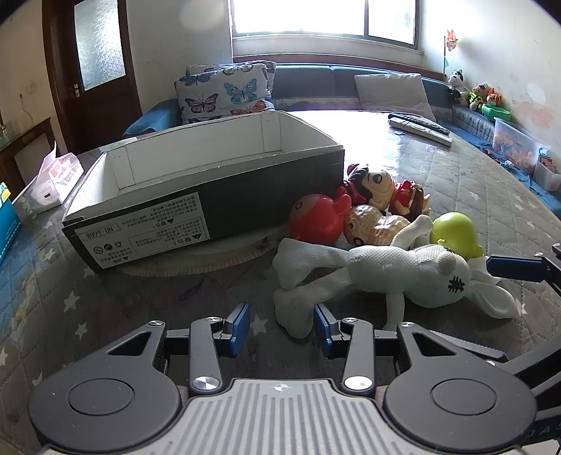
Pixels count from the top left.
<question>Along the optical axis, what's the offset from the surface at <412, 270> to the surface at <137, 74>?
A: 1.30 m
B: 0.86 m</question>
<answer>A</answer>
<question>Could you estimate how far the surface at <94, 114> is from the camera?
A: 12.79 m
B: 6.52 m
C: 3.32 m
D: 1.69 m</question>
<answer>D</answer>
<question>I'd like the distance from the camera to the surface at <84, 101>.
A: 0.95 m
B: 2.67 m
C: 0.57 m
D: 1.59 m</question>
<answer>D</answer>
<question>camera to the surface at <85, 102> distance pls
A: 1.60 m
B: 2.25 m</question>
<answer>A</answer>
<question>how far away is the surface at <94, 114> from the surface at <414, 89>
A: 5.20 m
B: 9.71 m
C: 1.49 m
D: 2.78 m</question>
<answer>D</answer>
